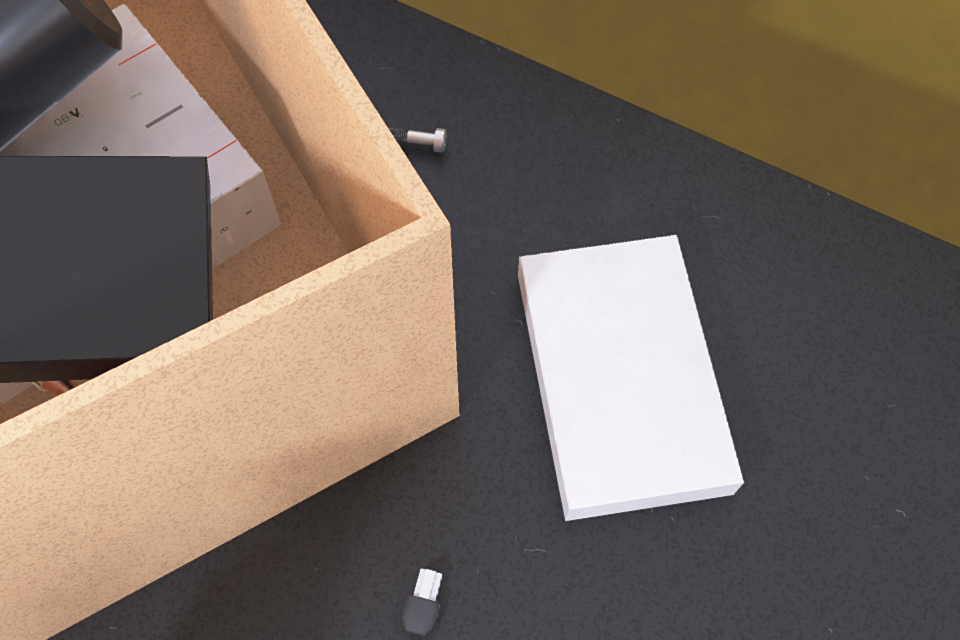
[INFO] camera depth of the box at (626, 378): 22.6 inches
[INFO] the spot at (29, 588) depth (from camera): 18.6 inches
[INFO] depth reading for the spot at (733, 188): 25.9 inches
